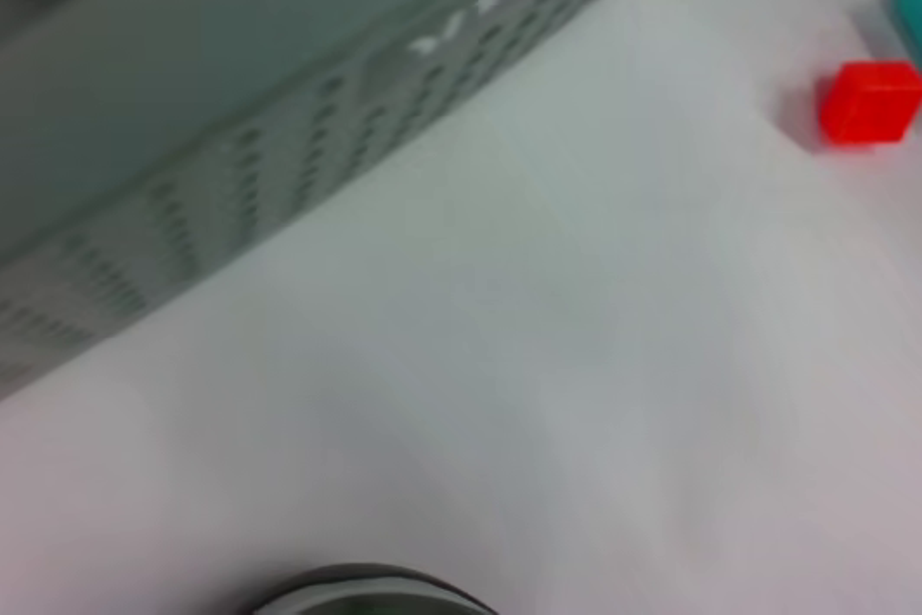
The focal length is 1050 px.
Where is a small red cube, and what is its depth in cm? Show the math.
Position in the image: (870, 108)
Edges: (870, 61), (870, 142)
Apparent size = 142 - 61 = 81 px
Real size ≈ 1.8 cm
Depth = focal length * real size / apparent size = 1050 * 1.8 / 81 = 23.3 cm
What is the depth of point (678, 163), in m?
0.231
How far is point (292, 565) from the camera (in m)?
0.207
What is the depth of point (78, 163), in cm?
6.0
